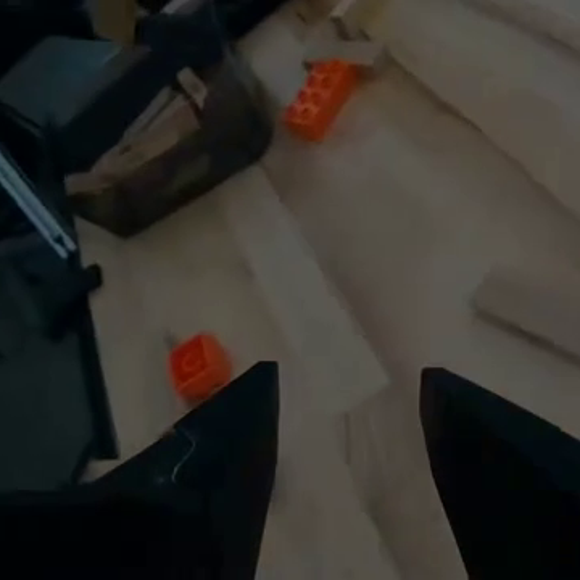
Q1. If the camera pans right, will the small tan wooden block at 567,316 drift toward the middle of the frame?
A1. yes

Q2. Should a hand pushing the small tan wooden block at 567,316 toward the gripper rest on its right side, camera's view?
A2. yes

